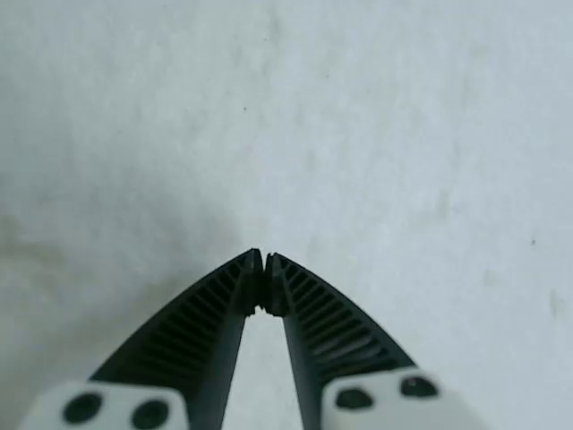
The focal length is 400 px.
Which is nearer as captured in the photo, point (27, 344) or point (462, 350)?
point (27, 344)

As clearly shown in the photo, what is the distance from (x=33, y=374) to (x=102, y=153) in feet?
0.253

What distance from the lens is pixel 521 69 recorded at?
0.704 feet

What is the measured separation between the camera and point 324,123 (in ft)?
0.565

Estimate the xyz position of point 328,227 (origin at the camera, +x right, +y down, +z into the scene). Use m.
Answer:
(0.014, 0.005, 0.174)

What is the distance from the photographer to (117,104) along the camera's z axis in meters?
0.141

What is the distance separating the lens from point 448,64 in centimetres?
19.6

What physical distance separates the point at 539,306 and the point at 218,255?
0.612 ft

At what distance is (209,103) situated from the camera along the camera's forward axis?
6.02 inches

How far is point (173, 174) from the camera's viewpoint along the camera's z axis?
0.489 ft

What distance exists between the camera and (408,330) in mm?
195

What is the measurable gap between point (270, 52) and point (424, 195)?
3.80 inches

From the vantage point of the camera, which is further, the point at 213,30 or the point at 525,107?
the point at 525,107

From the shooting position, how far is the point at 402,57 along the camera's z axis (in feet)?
0.611

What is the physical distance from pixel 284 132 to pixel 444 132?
3.29 inches

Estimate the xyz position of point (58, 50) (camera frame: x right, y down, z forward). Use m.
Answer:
(-0.079, -0.055, 0.134)

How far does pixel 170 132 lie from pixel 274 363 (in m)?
0.102

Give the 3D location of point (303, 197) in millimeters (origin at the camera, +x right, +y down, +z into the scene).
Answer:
(4, -7, 169)

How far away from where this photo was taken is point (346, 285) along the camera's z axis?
18.0 centimetres

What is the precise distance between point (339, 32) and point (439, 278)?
0.125m
